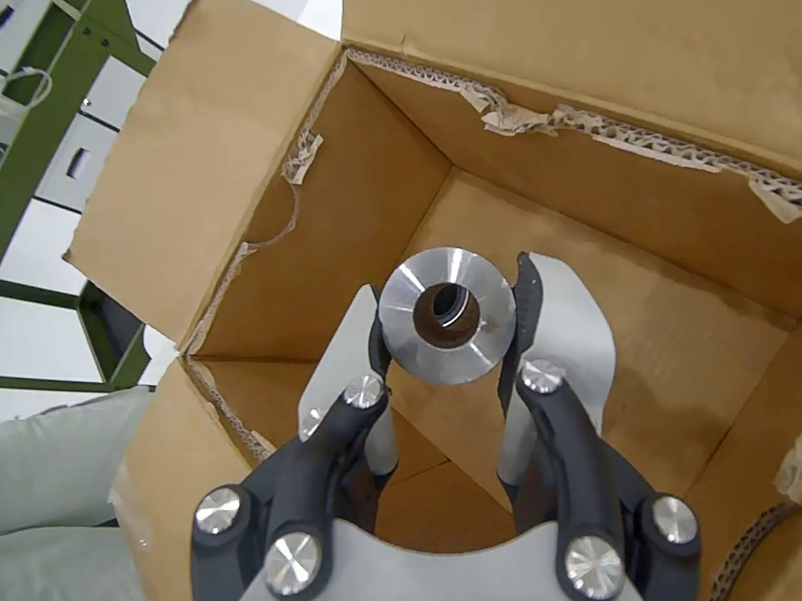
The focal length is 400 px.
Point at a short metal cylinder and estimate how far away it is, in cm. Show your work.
Location: (481, 334)
Endpoints: (378, 316), (515, 316)
Apparent span = 515 - 378 = 137 px
Real span ≈ 3.6 cm
Depth = focal length · real span / apparent span = 400 · 3.6 / 137 = 10.5 cm
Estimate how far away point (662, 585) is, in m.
0.061
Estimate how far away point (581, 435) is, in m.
0.074
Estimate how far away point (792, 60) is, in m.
0.112
